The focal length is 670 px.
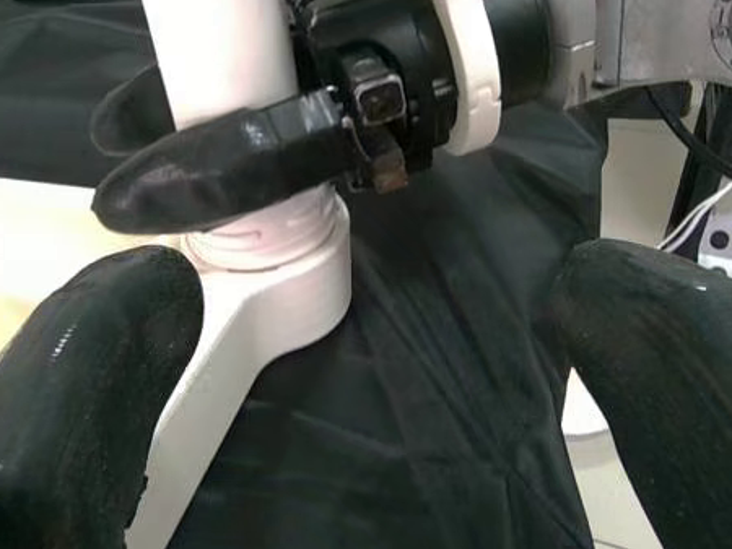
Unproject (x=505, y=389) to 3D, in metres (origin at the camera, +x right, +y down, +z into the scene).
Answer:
(0.046, 0.038, 0.230)

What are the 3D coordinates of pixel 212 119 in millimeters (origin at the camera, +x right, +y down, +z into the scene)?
(-42, -42, 176)

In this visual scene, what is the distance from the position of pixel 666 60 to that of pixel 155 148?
0.147 metres

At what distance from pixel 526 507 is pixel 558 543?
0.013 meters

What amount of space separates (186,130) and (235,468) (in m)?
0.110

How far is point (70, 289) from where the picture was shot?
7.8 centimetres

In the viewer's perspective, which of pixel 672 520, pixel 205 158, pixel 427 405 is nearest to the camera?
pixel 672 520

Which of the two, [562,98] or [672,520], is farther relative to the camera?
[562,98]

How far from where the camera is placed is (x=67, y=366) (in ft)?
0.213

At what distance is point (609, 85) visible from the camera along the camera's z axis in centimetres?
20.0

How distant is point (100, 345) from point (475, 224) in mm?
228

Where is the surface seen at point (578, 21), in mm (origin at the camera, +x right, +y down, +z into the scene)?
(58, -70, 183)

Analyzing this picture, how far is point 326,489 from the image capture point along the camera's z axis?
0.691ft

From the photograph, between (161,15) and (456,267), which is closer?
(161,15)

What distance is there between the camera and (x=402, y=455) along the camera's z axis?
0.713 ft

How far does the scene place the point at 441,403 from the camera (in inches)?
9.04

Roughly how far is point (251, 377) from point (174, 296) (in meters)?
0.141

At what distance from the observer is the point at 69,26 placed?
0.414 m

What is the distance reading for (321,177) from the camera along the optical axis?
0.178 metres

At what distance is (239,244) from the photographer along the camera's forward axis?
208mm

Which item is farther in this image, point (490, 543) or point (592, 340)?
point (490, 543)

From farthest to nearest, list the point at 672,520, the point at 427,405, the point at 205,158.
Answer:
1. the point at 427,405
2. the point at 205,158
3. the point at 672,520
